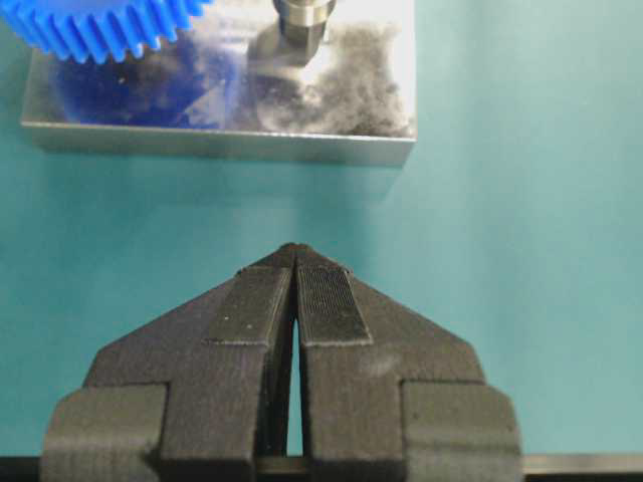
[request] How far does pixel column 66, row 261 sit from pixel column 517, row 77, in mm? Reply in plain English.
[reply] Approximately 204 mm.
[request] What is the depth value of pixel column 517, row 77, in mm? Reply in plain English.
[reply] Its depth is about 280 mm.
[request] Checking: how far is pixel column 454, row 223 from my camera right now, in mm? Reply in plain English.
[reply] Depth: 259 mm.
